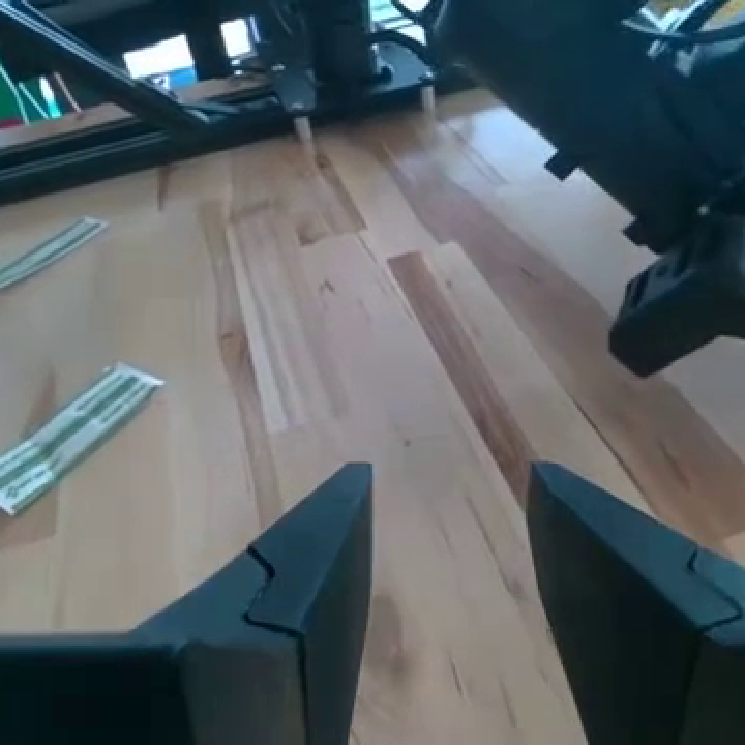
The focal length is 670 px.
sideways offset of the green-and-white strip at (25, 472) from fingertips - Left: 7.1 in
remaining stroke from fingertips to the green-and-white strip at (25, 472) - 6.7 in
